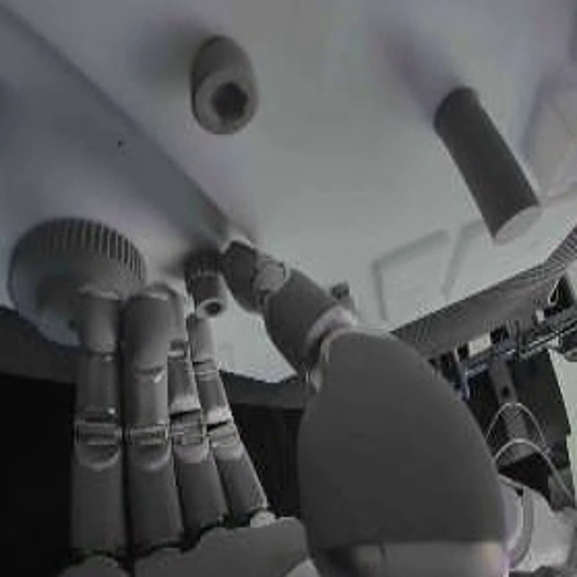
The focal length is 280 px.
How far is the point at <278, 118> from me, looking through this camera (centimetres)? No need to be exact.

8 centimetres

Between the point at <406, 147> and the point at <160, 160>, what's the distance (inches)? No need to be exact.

3 inches

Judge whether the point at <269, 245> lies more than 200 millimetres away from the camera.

nope

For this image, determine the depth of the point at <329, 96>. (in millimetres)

75 millimetres

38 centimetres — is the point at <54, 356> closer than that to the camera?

yep

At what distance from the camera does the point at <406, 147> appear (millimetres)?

97 millimetres

